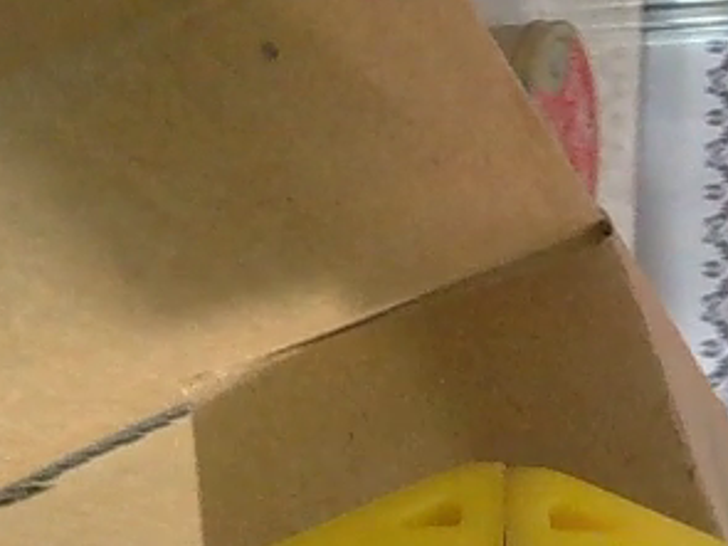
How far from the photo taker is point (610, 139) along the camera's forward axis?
613 millimetres

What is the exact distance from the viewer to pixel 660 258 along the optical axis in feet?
2.404

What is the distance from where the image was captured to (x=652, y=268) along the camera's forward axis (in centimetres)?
73.4

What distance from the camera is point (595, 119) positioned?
433 mm

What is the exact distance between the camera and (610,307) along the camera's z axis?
119mm

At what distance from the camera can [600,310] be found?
0.120 meters

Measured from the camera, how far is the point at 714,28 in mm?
729

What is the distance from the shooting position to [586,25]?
55.4cm

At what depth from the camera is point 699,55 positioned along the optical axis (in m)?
0.740
